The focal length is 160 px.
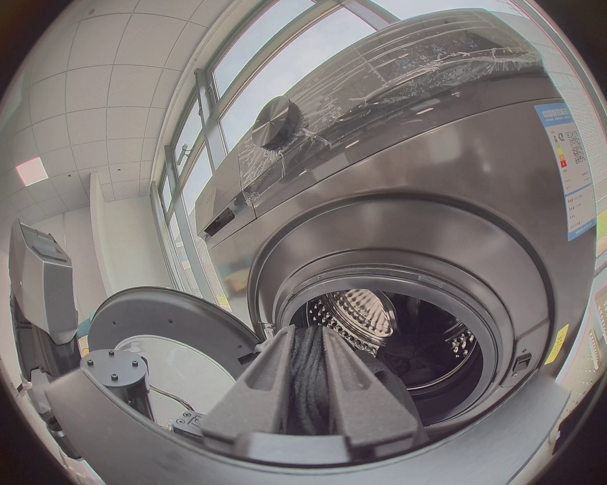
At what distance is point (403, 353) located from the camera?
11.85 inches

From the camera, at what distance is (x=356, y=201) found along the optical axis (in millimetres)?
137

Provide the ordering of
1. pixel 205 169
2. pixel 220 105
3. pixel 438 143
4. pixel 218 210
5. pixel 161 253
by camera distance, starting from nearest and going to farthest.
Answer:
pixel 438 143 < pixel 218 210 < pixel 220 105 < pixel 205 169 < pixel 161 253

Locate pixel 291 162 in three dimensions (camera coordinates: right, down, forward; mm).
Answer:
(-13, -80, 154)

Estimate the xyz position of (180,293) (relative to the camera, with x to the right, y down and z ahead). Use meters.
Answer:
(-0.222, 0.094, 0.245)

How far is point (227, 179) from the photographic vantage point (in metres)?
0.23

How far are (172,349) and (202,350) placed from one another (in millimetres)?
57

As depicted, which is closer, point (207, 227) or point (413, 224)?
point (413, 224)

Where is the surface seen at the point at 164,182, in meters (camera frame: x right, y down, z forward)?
(-2.961, -1.277, 2.733)

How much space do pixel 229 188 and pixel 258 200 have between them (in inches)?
2.55

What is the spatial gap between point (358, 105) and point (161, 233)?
3999 mm

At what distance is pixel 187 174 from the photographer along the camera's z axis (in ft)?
6.33

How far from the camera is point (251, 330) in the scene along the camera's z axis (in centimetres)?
28.6

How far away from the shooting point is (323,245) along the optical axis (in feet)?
0.57

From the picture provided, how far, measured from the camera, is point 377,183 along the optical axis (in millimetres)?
123

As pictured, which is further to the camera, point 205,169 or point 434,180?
point 205,169

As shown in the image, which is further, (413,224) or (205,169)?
(205,169)

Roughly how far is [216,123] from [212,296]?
90.52 inches

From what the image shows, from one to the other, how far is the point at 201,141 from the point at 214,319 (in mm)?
2017

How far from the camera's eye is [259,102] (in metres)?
0.99

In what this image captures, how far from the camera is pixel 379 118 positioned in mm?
102

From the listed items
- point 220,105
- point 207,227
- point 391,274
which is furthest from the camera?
point 220,105

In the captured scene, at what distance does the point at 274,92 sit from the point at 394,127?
128.7 cm
